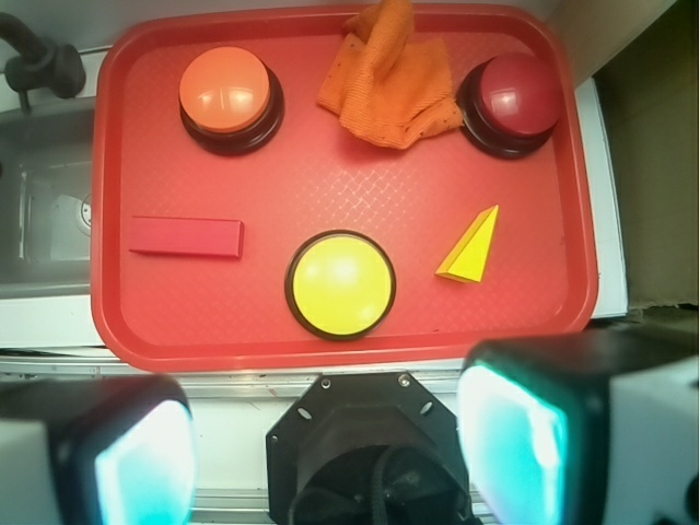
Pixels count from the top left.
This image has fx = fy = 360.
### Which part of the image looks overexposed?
The glowing cyan-white faces of the gripper near the bottom are overexposed.

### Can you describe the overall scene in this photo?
A red tray holds three round push buttons with dark bases, a crumpled cloth and two small solid shapes. Part of a grey sink and a dark tap show at the left, with a cardboard-like surface at the right. Dark gripper parts with glowing pale cyan faces are at the bottom.

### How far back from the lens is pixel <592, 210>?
30.3 cm

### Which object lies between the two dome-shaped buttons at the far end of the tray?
A crumpled orange cloth.

